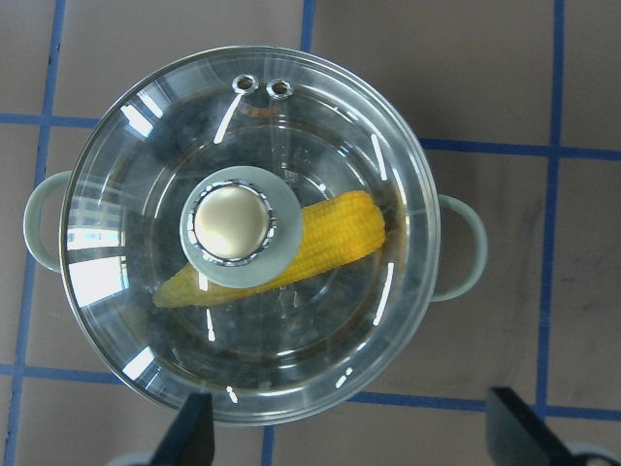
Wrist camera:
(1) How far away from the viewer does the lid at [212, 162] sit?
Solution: 357 mm.
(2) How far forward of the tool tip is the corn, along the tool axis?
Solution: 169 mm.
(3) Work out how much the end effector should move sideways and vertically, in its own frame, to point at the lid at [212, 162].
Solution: 93 mm left and 96 mm up.
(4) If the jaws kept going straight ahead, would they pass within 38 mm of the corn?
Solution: No.
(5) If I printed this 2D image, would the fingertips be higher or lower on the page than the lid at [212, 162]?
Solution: Lower.
